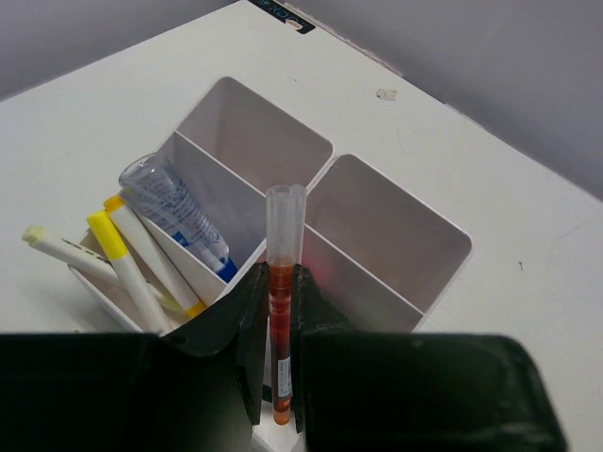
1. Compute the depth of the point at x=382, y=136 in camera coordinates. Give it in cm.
About 44.5 centimeters.
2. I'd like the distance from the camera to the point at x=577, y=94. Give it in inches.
About 17.0 inches.
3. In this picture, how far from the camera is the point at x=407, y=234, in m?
About 0.232 meters.
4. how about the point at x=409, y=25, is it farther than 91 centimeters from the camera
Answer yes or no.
No.
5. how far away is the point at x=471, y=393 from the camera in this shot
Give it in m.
About 0.030 meters.
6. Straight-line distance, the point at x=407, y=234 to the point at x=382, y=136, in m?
About 0.245 meters.
